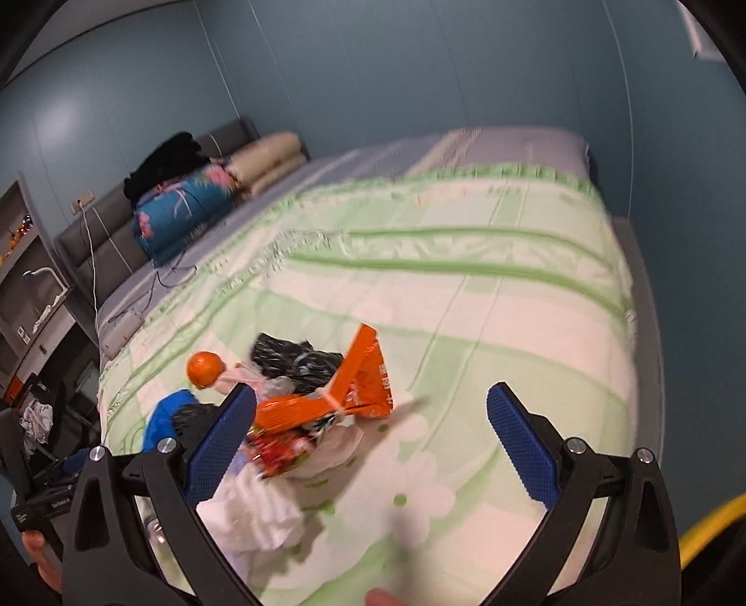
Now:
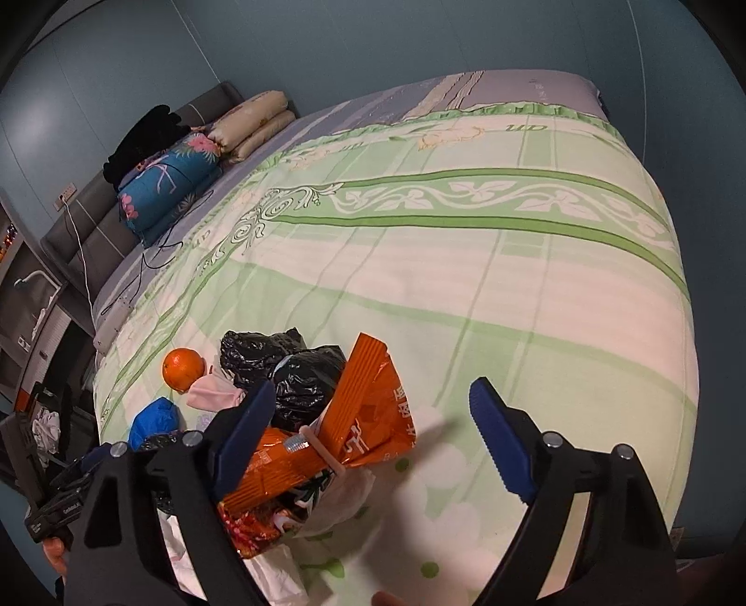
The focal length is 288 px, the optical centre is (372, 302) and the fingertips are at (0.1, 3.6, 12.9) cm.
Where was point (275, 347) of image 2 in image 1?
[297, 346]
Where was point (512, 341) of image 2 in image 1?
[464, 347]
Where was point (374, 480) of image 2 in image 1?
[362, 436]
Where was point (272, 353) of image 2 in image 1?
[293, 350]
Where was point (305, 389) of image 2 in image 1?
[319, 371]
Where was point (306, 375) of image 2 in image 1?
[320, 363]
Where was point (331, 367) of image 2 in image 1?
[336, 361]
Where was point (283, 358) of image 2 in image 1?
[302, 353]
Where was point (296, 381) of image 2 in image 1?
[313, 366]
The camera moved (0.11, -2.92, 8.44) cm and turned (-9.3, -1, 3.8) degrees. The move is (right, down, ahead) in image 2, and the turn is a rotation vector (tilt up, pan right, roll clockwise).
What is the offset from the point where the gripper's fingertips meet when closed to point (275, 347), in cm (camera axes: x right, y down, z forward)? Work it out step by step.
Match in image 1: (297, 346)
Lens distortion: small
With the camera's turn undone = (297, 346) rotated by (9.3, 1, -3.8) degrees = (305, 303)
Disparity in y = 303 - 347 = -44 px
Pixels from centre = 303 - 302 = 1 px
Depth = (focal length × move down - pixels from centre × move ahead) / disparity = (288 × (-2.92) - 1 × 8.44) / (-44) = (-840.96 - 8.44) / (-44) = -849.4 / (-44) = 19.3 cm
Right of the camera ≈ -6.8 cm
Down from the camera ≈ 3.2 cm
From the fingertips = (right, down, depth) - fingertips = (-6.8, 3.2, 19.3) - (0.1, 3.6, 12.9) = (-6.9, -0.4, 6.4) cm
Would the fingertips close on that exact spot? no
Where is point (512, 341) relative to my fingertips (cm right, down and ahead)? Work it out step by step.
Match in image 1: (464, 347)
Lens distortion: small
With the camera's turn undone = (464, 347) rotated by (9.3, 1, -3.8) degrees = (470, 294)
Disparity in y = 294 - 341 = -47 px
Pixels from centre = 294 - 302 = -8 px
Depth = (focal length × move down - pixels from centre × move ahead) / disparity = (288 × (-2.92) - (-8) × 8.44) / (-47) = (-840.96 - (-67.52)) / (-47) = -773.44 / (-47) = 16.5 cm
Right of the camera ≈ 8.8 cm
Down from the camera ≈ 2.4 cm
From the fingertips = (right, down, depth) - fingertips = (8.8, 2.4, 16.5) - (0.1, 3.6, 12.9) = (8.7, -1.2, 3.6) cm
Would the fingertips close on that exact spot? no
